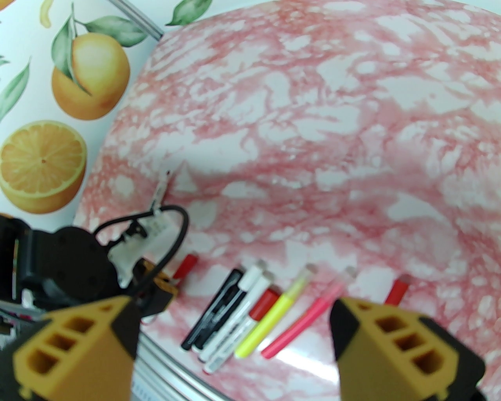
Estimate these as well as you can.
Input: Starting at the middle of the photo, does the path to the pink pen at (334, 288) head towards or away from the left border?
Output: Away from.
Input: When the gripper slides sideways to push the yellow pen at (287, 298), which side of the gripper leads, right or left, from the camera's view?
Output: Right.
